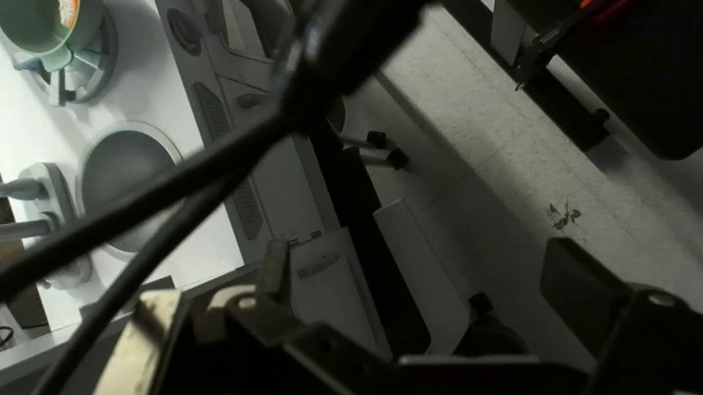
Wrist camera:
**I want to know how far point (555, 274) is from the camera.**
~15.4 cm.

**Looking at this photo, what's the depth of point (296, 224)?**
~63.8 cm.

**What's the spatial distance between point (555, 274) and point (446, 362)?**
~7.4 cm.

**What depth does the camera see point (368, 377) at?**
~8.2 cm.

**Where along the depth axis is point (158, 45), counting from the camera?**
~51.2 cm.

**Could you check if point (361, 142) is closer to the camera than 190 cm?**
Yes.

